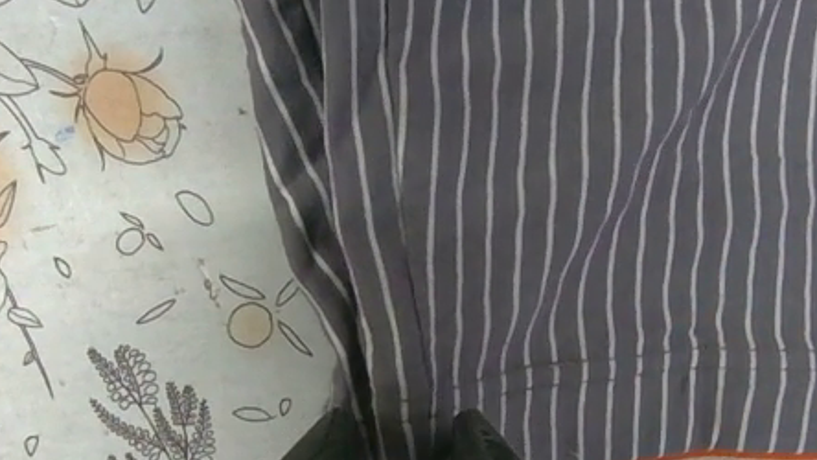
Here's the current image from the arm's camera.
[request] How far is it, along the gripper's heading, from the fingertips to the grey striped underwear at pixel column 630, row 81? Tell me briefly.
[reply] 6.0 cm or so.
[request] On which side, left or right, of the fingers is the grey striped underwear at pixel column 630, row 81? Tell me briefly.
[reply] Confirmed: right.
